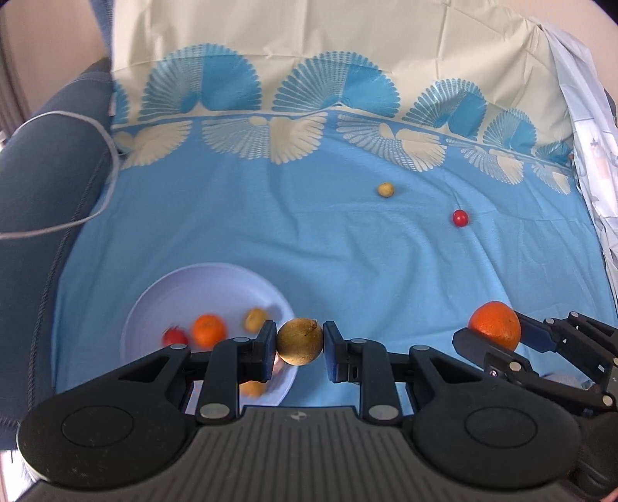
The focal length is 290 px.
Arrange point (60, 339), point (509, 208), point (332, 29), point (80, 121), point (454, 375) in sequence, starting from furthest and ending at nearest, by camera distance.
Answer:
point (509, 208), point (332, 29), point (80, 121), point (60, 339), point (454, 375)

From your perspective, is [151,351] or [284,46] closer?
[151,351]

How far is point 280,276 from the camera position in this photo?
1.188ft

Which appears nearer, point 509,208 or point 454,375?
point 454,375

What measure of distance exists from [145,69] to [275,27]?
10.54 inches

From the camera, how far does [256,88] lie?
19.93 inches

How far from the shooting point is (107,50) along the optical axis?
39.3 cm

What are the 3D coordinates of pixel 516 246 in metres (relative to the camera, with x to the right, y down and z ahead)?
(0.414, -0.023, 0.440)

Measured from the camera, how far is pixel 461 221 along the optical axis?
0.444m

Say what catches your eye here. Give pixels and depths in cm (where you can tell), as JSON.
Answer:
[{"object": "white plate", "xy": [181, 285], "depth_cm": 32.2}, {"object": "small longan", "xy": [255, 318]}, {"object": "red cherry tomato", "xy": [174, 336]}, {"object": "brown longan", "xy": [299, 341], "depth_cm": 12.8}, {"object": "grey cord", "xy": [97, 126]}]

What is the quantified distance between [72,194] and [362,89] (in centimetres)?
58.1

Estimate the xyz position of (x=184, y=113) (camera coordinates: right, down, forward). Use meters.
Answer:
(-0.246, -0.304, 0.514)

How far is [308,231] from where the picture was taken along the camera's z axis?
1.342ft

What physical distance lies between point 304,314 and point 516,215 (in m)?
0.518

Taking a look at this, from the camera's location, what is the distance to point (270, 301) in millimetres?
323

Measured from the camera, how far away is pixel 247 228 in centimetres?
39.9

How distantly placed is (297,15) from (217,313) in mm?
548

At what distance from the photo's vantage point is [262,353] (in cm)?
10.3
